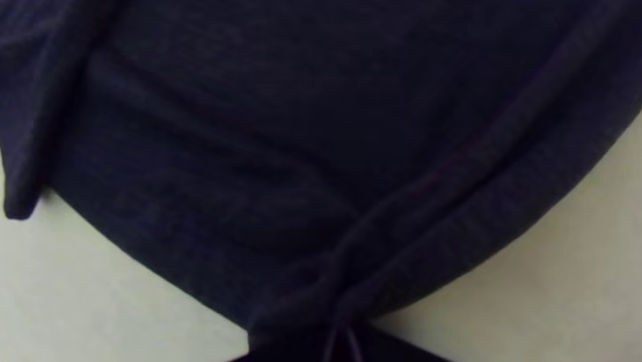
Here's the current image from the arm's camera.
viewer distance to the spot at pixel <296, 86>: 0.146 m.
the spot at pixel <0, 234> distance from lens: 0.177 m.
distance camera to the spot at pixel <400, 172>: 0.140 m.
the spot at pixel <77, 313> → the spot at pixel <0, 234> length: 0.074 m.
